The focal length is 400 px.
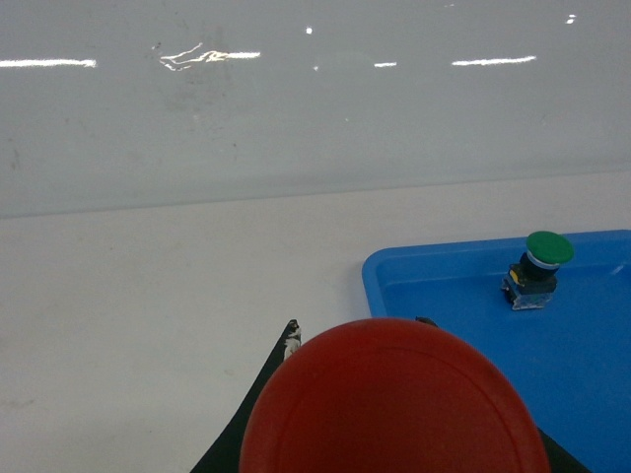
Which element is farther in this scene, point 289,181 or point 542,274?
point 289,181

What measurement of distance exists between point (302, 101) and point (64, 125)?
10.96 inches

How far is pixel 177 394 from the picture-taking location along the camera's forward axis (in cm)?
32.3

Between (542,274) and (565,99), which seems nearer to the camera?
(542,274)

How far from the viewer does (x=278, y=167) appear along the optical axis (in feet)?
1.715

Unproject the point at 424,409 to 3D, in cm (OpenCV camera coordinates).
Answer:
(1.6, 2.7, 6.5)

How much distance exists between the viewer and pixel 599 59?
20.21 inches

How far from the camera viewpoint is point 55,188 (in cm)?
49.1

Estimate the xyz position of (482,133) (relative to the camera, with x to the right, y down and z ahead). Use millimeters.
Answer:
(212, -156, 538)

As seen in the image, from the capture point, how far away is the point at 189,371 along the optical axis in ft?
1.107

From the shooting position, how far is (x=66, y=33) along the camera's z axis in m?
0.419

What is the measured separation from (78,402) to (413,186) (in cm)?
44.0

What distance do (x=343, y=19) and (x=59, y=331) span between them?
437 millimetres

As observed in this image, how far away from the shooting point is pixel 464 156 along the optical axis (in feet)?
1.808

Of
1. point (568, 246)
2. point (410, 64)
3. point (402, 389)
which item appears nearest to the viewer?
point (402, 389)

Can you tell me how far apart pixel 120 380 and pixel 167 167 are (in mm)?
275

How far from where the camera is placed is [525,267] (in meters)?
0.353

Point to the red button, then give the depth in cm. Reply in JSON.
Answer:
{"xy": [394, 399], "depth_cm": 6.7}
